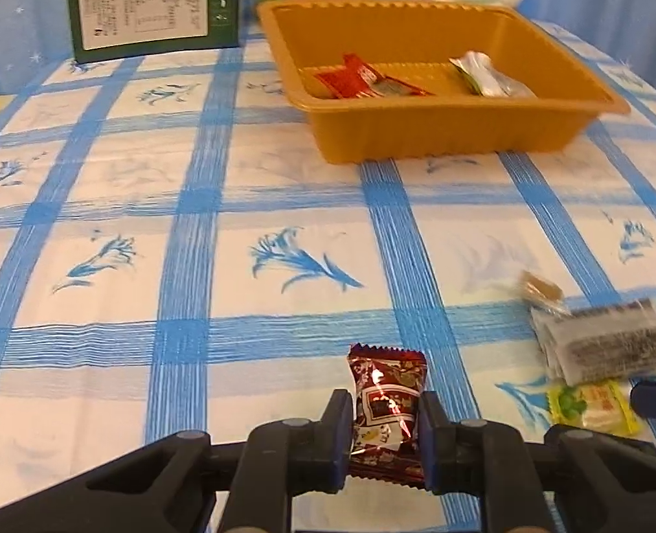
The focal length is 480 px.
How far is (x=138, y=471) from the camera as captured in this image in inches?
3.18

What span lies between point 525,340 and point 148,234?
22.1 centimetres

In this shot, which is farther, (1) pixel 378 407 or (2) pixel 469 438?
(1) pixel 378 407

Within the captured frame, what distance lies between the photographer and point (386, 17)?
419mm

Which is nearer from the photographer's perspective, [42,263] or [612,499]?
[612,499]

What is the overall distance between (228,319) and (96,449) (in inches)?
3.57

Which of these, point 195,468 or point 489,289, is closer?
point 195,468

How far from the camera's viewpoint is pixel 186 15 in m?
0.466

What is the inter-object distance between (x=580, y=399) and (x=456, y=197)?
0.164 meters

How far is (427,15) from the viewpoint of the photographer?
425 mm

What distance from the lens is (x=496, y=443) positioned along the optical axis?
0.286ft

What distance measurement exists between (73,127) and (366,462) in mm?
375

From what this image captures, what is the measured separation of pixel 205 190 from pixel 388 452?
22.4cm

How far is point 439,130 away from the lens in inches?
12.52

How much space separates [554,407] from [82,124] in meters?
0.409

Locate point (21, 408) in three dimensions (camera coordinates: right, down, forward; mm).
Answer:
(-148, 65, 189)

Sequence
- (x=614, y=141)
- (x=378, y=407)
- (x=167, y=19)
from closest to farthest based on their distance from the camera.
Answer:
(x=378, y=407) < (x=614, y=141) < (x=167, y=19)

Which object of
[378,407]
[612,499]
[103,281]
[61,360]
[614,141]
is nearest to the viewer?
[612,499]

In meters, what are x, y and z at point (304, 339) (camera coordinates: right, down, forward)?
(-0.012, 0.034, 0.228)

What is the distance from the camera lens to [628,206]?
320 millimetres

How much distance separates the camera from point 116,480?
0.076 metres

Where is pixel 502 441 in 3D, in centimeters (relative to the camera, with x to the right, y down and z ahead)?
(3.4, 3.5, 8.8)

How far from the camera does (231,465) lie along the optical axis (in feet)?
0.294
